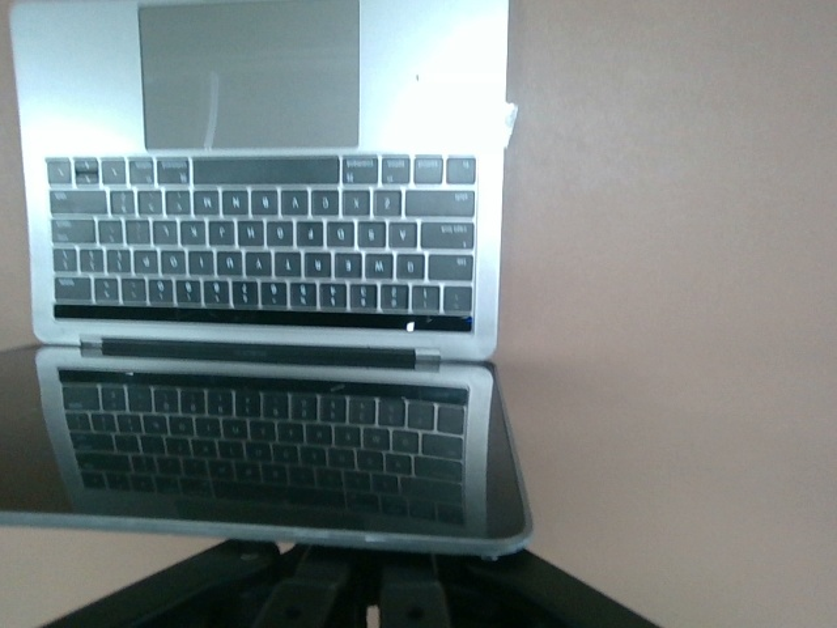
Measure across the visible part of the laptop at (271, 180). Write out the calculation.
Physical span ~ 30.0 cm
Edges: (25, 180), (501, 180)
Apparent span = 501 - 25 = 476 px
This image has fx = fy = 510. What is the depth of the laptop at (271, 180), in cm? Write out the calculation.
Distance from the camera = focal length * physical span / apparent span = 510 * 30.0 / 476 = 32.1 cm
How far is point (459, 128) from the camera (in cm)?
28.6
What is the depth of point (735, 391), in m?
0.30
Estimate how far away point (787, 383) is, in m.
0.29
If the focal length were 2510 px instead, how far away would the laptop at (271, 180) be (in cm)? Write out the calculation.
Distance from the camera = focal length * physical span / apparent span = 2510 * 30.0 / 476 = 158.2 cm
